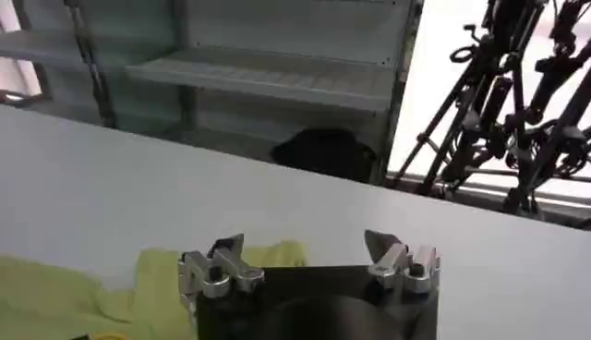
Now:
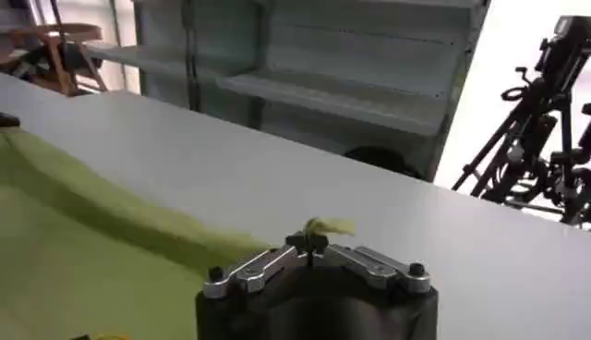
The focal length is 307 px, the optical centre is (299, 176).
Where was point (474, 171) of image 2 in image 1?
[428, 139]
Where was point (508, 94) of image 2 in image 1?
[456, 55]
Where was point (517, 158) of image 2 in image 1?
[472, 124]
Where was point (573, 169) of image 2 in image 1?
[526, 130]
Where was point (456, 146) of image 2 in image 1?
[408, 115]
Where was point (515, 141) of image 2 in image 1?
[470, 107]
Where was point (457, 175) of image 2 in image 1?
[411, 146]
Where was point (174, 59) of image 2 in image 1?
[71, 46]
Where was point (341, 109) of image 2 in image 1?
[279, 90]
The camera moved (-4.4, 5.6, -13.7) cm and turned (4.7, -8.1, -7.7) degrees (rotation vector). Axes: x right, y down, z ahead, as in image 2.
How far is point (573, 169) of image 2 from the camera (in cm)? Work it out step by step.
In image 1: (526, 130)
Lens distortion: small
With the camera's turn undone = (526, 130) rotated by (-4.7, 8.1, 7.7) degrees = (603, 189)
Shift in x = 603 − 573 = 30 px
Pixels from centre = 603 − 299 = 304 px
Depth = (focal length × move right − pixels from centre × move ahead) / shift = (307 × (-4.4) − 304 × (-13.7)) / 30 = (-1350.8 − (-4164.8)) / 30 = 2814 / 30 = 93.8 cm
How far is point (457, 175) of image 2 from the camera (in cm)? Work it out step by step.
In image 1: (411, 146)
Lens distortion: small
With the camera's turn undone = (411, 146) rotated by (-4.7, 8.1, 7.7) degrees = (464, 189)
Shift in y = 189 − 175 = 14 px
Pixels from centre = 189 − 176 = 13 px
Depth = (focal length × move down − pixels from centre × move ahead) / shift = (307 × 5.6 − 13 × (-13.7)) / 14 = (1719.2 − (-178.1)) / 14 = 1897.3 / 14 = 135.5 cm
